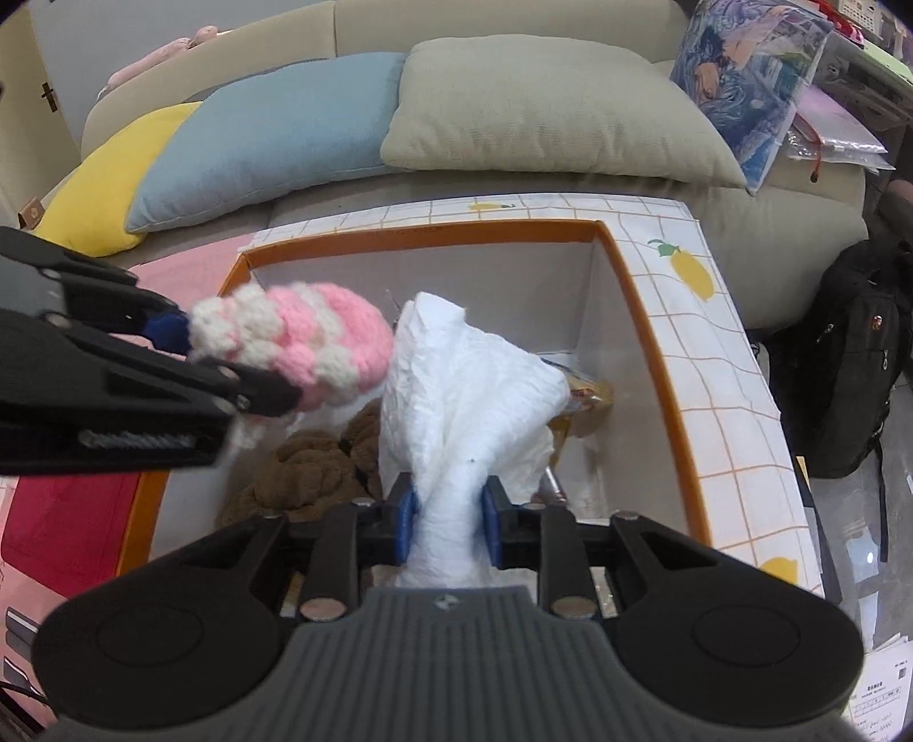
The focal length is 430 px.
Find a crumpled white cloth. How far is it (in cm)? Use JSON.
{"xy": [461, 400], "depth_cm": 13.9}
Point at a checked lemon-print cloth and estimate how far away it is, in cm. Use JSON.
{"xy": [712, 366], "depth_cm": 29.2}
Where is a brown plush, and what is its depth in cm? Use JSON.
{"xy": [308, 474], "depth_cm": 19.4}
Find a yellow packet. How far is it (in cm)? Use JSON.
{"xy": [587, 394], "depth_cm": 22.5}
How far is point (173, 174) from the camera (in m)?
0.455
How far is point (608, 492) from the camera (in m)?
0.227
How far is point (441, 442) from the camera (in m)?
0.130
